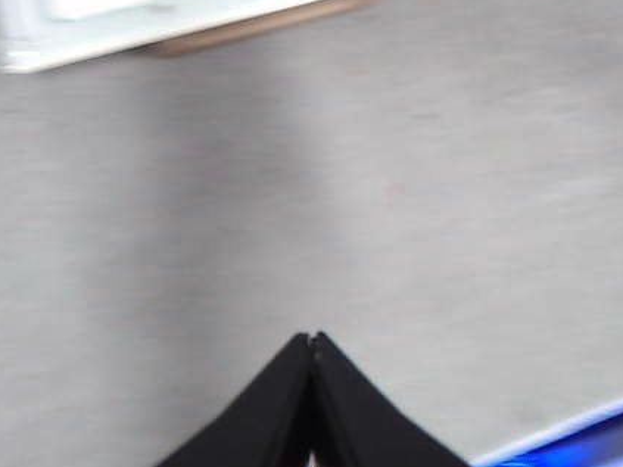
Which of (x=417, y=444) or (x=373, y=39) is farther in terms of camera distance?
(x=373, y=39)

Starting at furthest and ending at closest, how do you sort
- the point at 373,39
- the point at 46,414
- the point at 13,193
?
the point at 373,39 → the point at 13,193 → the point at 46,414

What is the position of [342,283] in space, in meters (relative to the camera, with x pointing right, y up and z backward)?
(0.017, -0.027, -0.364)

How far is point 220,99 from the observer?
1.280 feet

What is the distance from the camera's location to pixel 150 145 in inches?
15.06

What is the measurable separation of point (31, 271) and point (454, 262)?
0.230 meters

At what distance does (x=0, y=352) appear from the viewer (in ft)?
1.158

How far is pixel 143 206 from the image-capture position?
37.3 cm

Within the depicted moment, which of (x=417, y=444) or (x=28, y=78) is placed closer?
(x=417, y=444)

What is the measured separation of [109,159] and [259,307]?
0.121 metres

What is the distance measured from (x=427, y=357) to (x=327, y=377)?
0.840ft

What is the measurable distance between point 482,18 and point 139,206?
23.4cm

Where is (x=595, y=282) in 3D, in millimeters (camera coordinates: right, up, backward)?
(155, -26, -366)

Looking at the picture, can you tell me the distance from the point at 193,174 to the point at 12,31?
0.414ft

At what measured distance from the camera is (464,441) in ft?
1.130

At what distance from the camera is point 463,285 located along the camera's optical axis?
365 mm

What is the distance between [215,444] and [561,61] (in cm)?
37.4

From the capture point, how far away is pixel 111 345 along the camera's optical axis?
13.93 inches

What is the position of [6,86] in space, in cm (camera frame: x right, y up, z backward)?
(-17.8, 8.6, -39.0)

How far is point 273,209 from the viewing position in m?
0.374

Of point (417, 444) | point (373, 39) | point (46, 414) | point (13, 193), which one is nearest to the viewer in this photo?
point (417, 444)

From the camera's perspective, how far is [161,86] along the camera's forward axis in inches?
15.42

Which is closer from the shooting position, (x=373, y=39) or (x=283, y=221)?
(x=283, y=221)
